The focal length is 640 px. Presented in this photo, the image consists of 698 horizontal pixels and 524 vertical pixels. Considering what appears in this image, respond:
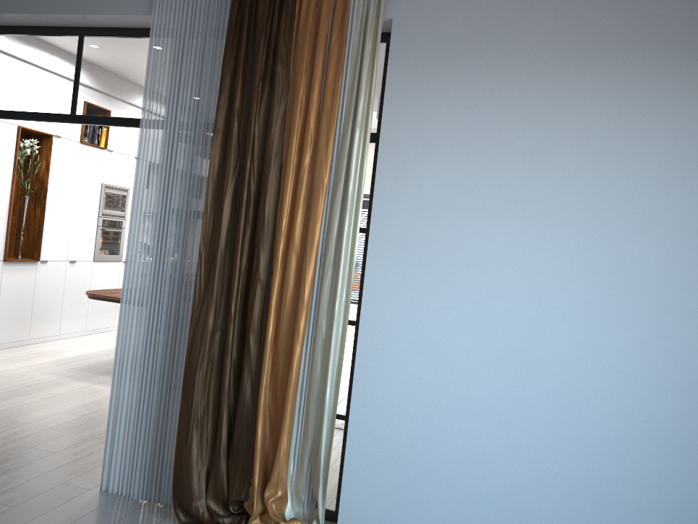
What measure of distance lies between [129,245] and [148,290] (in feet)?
0.91

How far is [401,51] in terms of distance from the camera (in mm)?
3247

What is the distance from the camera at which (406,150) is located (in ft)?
10.6

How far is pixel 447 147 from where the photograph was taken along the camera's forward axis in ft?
10.5

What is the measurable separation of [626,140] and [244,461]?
244cm

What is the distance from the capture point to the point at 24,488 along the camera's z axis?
355 cm

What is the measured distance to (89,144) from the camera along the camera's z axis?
25.5ft

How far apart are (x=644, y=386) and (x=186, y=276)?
92.7 inches

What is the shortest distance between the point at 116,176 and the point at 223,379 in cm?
592

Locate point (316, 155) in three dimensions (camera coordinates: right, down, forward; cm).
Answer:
(-17, -54, 325)

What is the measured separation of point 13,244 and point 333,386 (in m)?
5.54

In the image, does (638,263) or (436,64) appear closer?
(638,263)

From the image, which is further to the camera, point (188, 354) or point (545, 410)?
point (188, 354)

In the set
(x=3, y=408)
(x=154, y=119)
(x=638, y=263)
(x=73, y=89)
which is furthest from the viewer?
(x=3, y=408)

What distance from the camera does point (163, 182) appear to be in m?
3.55

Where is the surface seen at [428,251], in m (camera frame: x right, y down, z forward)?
(0.40, -0.05, 3.21)

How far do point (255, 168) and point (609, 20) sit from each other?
1870 millimetres

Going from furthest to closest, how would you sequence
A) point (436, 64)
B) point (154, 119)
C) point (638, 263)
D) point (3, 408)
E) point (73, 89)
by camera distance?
1. point (3, 408)
2. point (73, 89)
3. point (154, 119)
4. point (436, 64)
5. point (638, 263)

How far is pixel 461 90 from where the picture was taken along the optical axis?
3.17 metres

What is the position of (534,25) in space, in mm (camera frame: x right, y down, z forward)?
(895, -1142, 3077)

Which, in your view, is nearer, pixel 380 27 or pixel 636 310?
pixel 636 310

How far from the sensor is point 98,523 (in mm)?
3242

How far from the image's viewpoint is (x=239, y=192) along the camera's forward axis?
336cm
